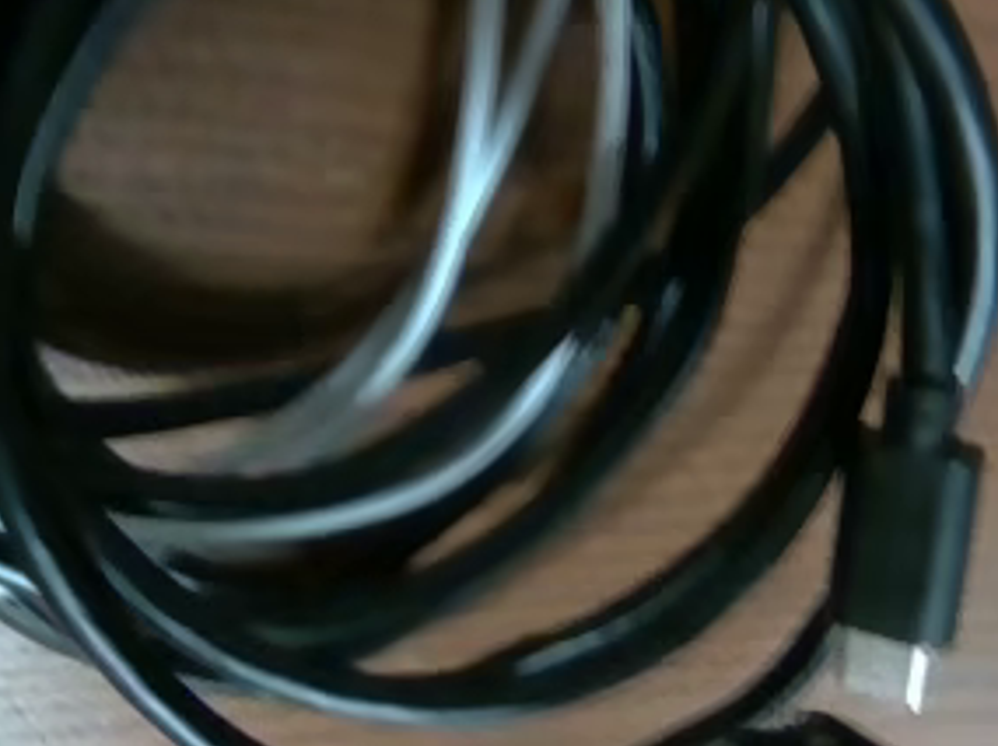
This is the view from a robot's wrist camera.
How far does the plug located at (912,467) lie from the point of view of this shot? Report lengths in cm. 10.7
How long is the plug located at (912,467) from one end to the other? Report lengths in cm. 3.2
